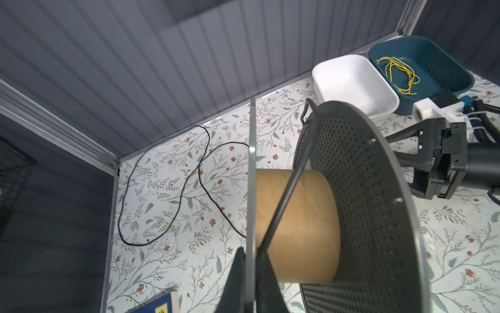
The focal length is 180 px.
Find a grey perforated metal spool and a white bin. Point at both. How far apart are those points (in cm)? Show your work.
Grey perforated metal spool: at (355, 158), depth ≈ 9.4 cm
White bin: at (349, 80), depth ≈ 57.3 cm
Difference across the image ≈ 35.5 cm
Depth difference = 57.3 − 9.4 = 47.9 cm
Distance = √(difference across the image² + depth difference²) = √(35.5² + 47.9²) = 59.6 cm
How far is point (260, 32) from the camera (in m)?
0.520
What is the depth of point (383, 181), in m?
0.075
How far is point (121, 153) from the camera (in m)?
0.661
